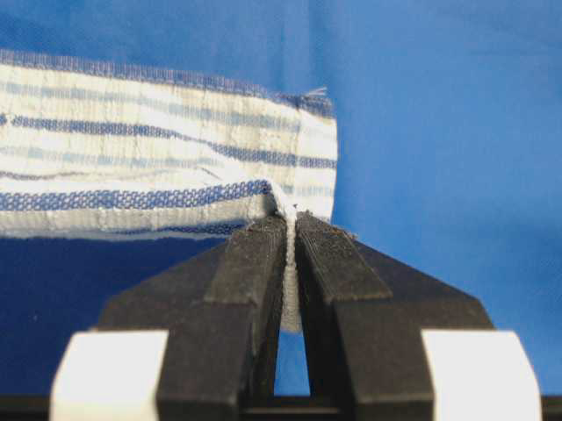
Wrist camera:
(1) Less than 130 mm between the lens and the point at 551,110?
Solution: No
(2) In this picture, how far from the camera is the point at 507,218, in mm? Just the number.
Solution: 253
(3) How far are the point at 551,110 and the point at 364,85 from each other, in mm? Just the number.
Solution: 94
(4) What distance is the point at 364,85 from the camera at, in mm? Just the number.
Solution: 252
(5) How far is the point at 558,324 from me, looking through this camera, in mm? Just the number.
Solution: 241
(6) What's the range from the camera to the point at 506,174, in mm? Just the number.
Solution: 260
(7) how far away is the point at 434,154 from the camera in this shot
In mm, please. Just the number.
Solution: 257
